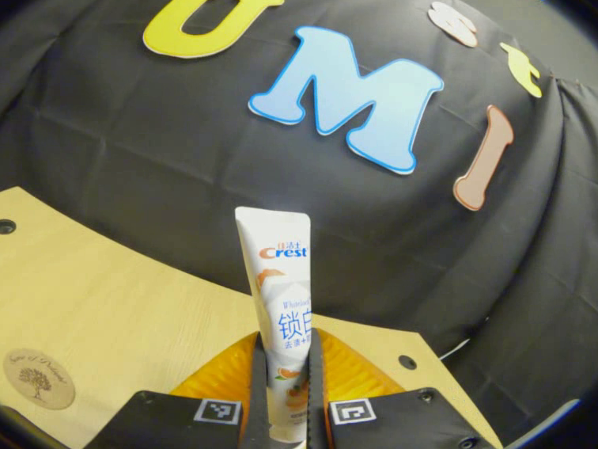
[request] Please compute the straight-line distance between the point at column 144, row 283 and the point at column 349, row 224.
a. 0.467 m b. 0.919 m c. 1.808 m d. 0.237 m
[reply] a.
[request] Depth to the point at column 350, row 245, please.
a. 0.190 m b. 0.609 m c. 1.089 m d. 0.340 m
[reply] b.
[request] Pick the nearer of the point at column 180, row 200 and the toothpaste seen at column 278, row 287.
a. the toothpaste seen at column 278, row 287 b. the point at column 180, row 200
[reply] a.
